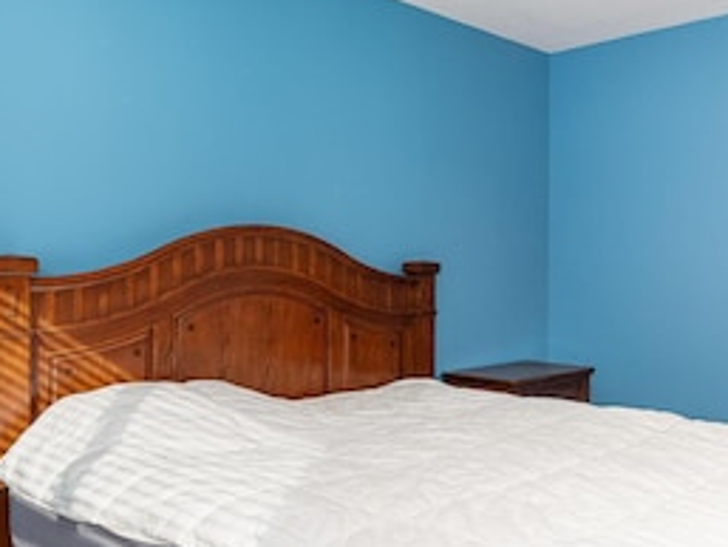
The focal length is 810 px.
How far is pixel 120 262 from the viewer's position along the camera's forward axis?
3100 mm

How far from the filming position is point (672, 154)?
454 cm

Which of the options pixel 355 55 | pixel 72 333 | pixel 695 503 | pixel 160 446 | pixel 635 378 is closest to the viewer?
pixel 695 503

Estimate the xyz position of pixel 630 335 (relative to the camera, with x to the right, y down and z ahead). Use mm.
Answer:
(1584, 368, 4758)

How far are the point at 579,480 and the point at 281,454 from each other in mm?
823

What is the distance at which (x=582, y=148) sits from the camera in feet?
16.3

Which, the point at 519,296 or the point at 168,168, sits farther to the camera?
the point at 519,296

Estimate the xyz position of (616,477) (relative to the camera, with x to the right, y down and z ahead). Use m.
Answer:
(0.65, 0.52, 2.07)

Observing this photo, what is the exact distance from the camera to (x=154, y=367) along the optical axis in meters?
3.11

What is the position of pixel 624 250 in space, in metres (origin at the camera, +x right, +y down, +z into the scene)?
(1.56, -0.13, 4.77)

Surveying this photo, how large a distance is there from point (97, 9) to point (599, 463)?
237 cm

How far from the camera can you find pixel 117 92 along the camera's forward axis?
311cm

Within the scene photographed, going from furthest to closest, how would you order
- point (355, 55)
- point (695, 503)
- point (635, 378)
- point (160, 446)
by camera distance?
point (635, 378)
point (355, 55)
point (160, 446)
point (695, 503)

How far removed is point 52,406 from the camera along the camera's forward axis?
274 cm

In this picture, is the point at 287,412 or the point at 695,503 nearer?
the point at 695,503

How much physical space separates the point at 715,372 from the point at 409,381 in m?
1.79

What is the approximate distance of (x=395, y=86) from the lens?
4156mm

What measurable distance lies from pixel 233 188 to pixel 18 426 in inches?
50.2

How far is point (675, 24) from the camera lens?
4.48 metres

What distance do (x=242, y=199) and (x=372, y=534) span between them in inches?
83.6

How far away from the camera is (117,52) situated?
3110 mm

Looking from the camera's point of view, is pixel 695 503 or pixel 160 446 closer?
pixel 695 503

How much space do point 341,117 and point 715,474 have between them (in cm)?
244
